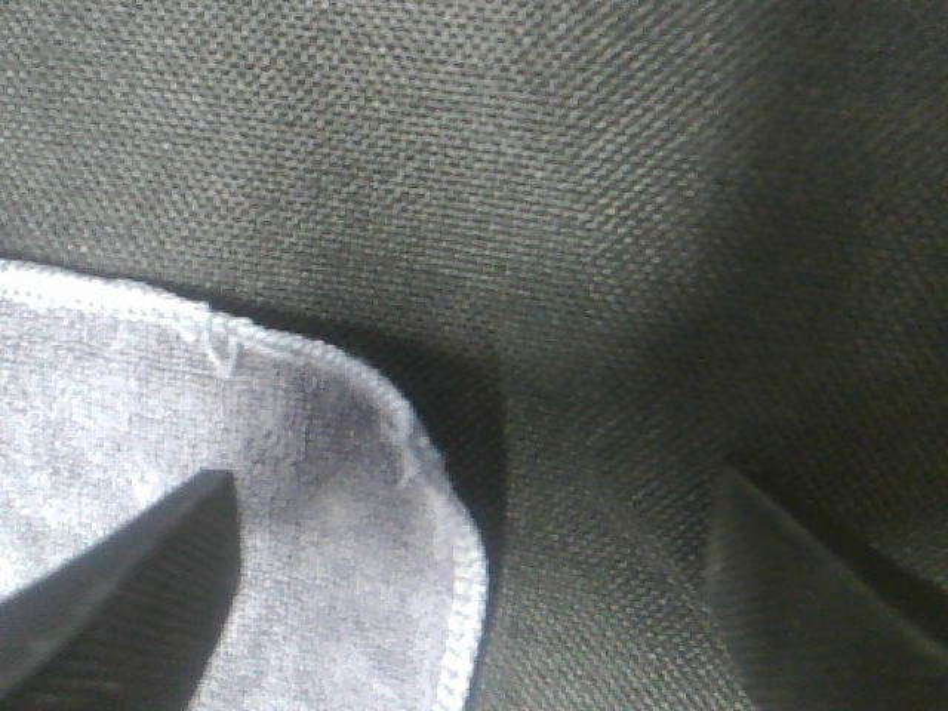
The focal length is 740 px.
**Question:** Tool frame: the black cloth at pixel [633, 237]'s up/down offset from the tool axis (inches)?
**Answer:** up 1.8

**Question:** How far ahead of your fingertips is the black cloth, counting only the way the gripper faces (inches)? Leave out the unit.
**Answer:** 0.4

**Question:** distance left right from fingers to the black cloth (inches)?
**Answer:** right 1.0

